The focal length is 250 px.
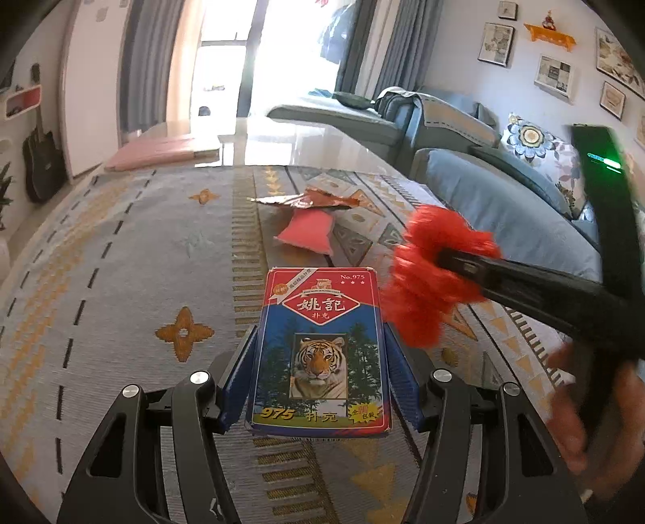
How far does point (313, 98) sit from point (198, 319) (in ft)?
5.390

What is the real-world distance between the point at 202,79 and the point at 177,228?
125.35 inches

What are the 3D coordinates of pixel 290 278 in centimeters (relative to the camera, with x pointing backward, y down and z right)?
(-12.5, 0.6, -1.6)

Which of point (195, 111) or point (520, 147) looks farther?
point (195, 111)

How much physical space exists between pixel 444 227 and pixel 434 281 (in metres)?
0.046

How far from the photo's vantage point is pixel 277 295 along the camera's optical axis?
0.117m

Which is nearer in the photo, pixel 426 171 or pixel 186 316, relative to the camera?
pixel 186 316

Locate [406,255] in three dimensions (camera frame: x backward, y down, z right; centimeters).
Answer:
(-17.3, -0.8, 6.1)

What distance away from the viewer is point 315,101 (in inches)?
47.67

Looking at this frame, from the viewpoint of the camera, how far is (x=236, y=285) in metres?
0.190

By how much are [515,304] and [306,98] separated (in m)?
1.561

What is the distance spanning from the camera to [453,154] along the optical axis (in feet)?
3.056

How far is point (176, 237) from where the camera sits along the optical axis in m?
0.218

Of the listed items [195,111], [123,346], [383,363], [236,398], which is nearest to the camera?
[236,398]

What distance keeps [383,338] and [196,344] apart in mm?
120

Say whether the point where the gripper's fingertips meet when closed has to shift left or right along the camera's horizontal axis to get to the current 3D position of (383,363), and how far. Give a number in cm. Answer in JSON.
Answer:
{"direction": "right", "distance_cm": 2.5}

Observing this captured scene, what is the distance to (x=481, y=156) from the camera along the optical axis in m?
1.057

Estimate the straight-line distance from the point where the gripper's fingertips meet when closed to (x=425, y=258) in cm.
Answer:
9.3

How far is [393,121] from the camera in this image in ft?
4.031

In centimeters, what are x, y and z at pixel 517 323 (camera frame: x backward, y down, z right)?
(-21.8, 6.6, 22.7)

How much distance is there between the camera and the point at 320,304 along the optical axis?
11.3 cm

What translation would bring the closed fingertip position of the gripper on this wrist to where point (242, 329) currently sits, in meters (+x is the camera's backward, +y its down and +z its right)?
(-0.031, 0.009, -0.055)

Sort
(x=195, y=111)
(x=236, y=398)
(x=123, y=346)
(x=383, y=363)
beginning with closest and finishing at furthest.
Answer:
(x=236, y=398)
(x=383, y=363)
(x=123, y=346)
(x=195, y=111)

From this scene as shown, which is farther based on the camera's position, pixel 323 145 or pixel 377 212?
pixel 323 145

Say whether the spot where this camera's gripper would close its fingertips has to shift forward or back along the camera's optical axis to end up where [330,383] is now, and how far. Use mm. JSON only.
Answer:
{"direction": "back", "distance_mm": 43}

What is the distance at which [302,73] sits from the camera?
6.204 feet

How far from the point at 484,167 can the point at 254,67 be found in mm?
2006
